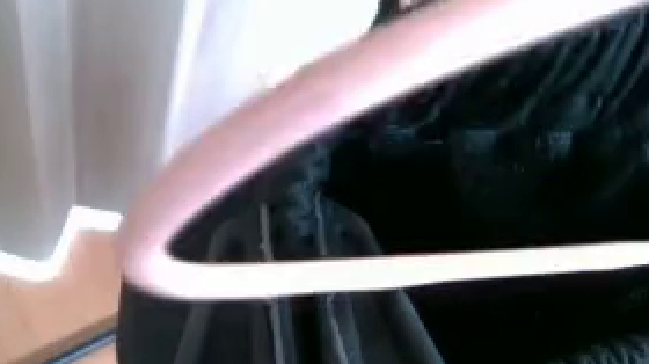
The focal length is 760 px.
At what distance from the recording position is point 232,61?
1.059 metres

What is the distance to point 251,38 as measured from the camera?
1.033m

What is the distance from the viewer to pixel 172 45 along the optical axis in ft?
3.158

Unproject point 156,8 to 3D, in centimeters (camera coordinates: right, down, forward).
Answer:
(-19.9, -20.4, 89.4)

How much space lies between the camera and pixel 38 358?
113.8cm

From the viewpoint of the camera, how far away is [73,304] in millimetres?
1206

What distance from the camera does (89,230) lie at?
50.12 inches

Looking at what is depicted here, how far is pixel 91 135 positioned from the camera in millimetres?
1054

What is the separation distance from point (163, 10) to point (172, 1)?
0.016m

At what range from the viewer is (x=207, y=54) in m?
1.024

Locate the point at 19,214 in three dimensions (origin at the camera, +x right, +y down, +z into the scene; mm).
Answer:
(-456, 47, 1085)

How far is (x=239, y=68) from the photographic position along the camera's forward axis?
42.15 inches

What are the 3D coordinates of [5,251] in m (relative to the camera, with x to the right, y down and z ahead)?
(-0.515, 0.110, 1.163)
